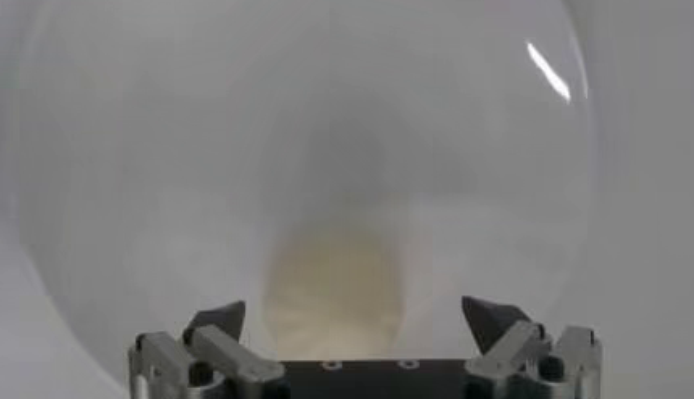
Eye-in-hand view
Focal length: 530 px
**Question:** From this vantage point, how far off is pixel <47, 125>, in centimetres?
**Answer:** 24.3

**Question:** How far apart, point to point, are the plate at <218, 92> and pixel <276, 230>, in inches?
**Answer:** 3.2

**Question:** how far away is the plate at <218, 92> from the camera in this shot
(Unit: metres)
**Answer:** 0.274

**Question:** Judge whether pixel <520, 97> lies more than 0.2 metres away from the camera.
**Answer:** yes

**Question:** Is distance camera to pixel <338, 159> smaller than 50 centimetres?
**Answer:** yes

